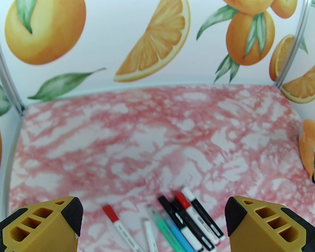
> For the black cap located at (x=165, y=204), give the up-or-down offset from the gripper's boresight in the wrist image. Give it in m. Answer in JSON. Count up as positive.
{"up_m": -0.184}
> Up or down from the gripper's aim in the wrist cam: how far to the red cap located at (x=110, y=213)? Give it in m. Answer in JSON. Positive means up.
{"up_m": -0.187}
> After a 0.2 meters push forward along its pointing axis, is the end effector still shy of the red cap located at (x=110, y=213)? Answer in JSON.
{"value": false}
